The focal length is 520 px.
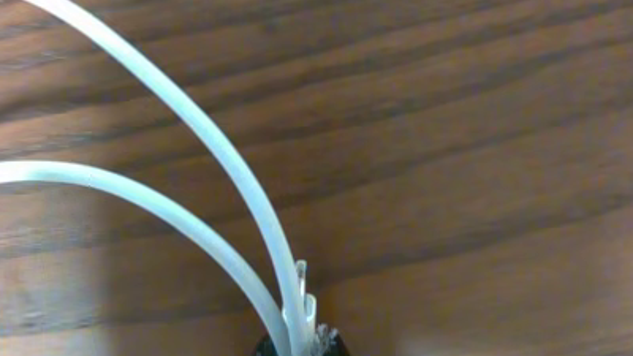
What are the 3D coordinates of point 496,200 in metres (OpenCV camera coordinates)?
(0.033, 0.004, 0.096)

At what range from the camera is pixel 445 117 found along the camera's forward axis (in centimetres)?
9.4

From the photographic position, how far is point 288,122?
0.092 m

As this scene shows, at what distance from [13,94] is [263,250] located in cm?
5.2

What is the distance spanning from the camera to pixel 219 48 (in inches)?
3.55

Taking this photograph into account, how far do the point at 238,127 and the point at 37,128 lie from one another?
0.117 feet

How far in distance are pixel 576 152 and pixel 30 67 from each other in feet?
0.324

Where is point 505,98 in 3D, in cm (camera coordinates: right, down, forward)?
(3.4, -1.4, 9.5)

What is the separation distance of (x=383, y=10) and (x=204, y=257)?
54mm

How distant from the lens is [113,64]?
8.9cm

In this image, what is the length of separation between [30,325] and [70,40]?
0.053 m

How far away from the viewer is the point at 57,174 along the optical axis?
0.295ft

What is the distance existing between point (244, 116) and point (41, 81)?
3.6 cm

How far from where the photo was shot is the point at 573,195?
0.319 feet

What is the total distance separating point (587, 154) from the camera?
0.097m

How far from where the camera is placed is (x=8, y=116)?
0.290 feet

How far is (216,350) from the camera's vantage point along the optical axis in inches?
3.74

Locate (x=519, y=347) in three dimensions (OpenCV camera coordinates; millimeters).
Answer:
(39, 33, 99)
